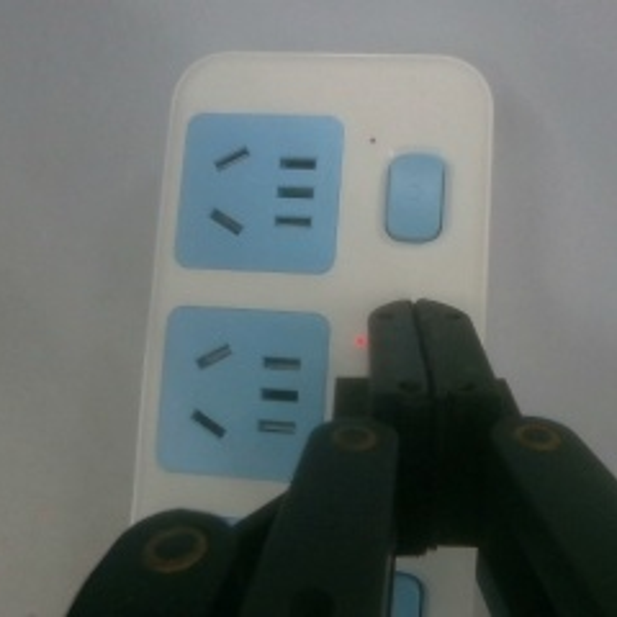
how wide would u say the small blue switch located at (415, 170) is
approximately 0.4 inches
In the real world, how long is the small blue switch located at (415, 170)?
approximately 0.7 inches
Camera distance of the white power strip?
approximately 4.6 inches
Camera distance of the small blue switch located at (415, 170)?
approximately 4.5 inches
